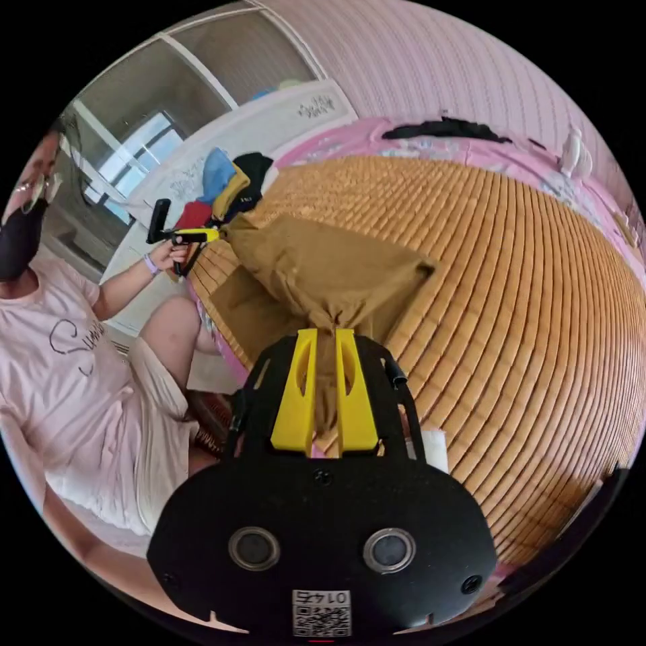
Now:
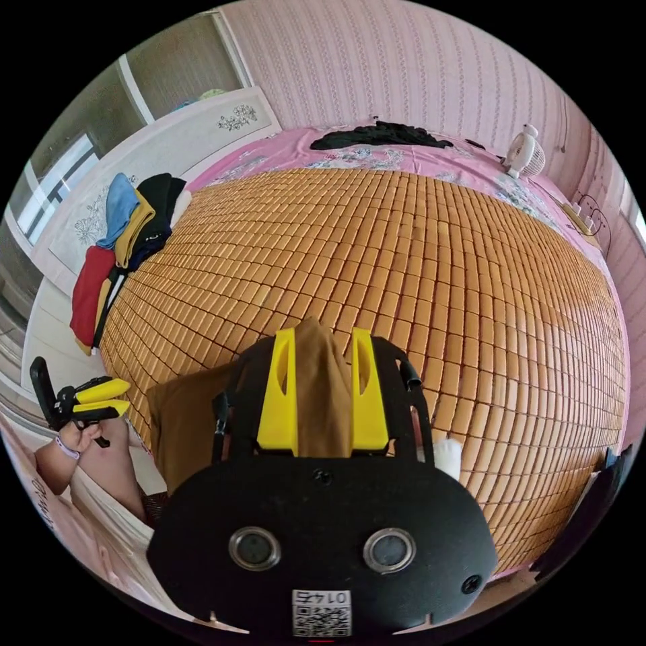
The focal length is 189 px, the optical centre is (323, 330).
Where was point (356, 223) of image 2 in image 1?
[403, 196]
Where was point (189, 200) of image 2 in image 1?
[276, 175]
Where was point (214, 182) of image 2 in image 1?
[298, 162]
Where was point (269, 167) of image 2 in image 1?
[345, 153]
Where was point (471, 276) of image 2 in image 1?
[484, 236]
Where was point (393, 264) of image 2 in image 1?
[422, 223]
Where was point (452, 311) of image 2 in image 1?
[459, 255]
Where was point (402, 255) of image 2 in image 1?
[431, 218]
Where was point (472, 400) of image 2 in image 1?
[462, 313]
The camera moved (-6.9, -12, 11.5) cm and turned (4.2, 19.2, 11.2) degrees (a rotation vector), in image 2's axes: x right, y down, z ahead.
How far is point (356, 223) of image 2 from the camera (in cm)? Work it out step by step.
In image 1: (403, 196)
Lens distortion: too large to triangulate
Depth ≈ 33.4 cm
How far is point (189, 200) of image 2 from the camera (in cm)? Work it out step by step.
In image 1: (276, 175)
Lens distortion: too large to triangulate
Depth ≈ 59.7 cm
